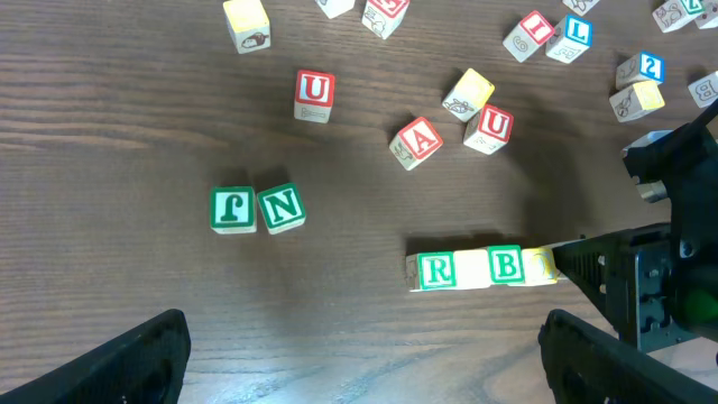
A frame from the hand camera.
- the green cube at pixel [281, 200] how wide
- 2.9 centimetres
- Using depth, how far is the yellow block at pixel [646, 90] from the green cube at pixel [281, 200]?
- 38.0 centimetres
